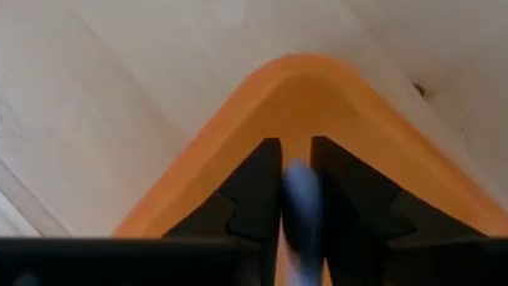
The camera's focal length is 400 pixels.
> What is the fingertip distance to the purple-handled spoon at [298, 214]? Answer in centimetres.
Approximately 2.7 centimetres.
